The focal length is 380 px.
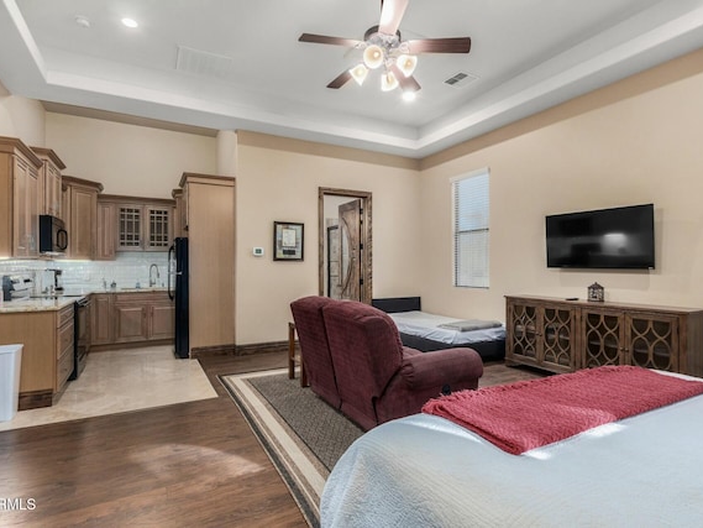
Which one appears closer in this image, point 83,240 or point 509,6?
point 509,6

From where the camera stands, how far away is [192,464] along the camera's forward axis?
2.44m

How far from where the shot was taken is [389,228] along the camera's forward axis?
668 centimetres

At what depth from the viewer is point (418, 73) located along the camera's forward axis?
15.4ft

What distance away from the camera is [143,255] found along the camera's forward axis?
21.2ft

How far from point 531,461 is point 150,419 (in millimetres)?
3073

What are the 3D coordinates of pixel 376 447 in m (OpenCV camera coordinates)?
(0.08, 0.60, 1.26)

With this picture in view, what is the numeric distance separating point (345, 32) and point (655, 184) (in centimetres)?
341

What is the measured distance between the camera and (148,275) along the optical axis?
6.52 meters

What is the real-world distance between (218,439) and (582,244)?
13.7ft

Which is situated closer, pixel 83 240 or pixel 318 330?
pixel 318 330

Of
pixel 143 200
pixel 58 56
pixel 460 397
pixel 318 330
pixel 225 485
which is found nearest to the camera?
pixel 460 397

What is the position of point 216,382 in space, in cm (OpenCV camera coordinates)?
(-147, 129, 414)

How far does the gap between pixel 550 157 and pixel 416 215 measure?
8.42 feet

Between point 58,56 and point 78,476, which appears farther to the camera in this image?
point 58,56

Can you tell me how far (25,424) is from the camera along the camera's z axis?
9.81ft

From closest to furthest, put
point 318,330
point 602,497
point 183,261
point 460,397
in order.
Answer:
point 602,497 → point 460,397 → point 318,330 → point 183,261

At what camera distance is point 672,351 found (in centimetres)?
329

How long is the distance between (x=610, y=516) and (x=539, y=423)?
0.44 m

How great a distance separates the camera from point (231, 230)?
18.3 feet

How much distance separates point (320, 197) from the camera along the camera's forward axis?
6030 mm

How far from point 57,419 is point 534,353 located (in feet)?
15.4

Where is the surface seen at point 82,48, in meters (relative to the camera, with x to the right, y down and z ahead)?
(-2.87, -2.29, 4.01)
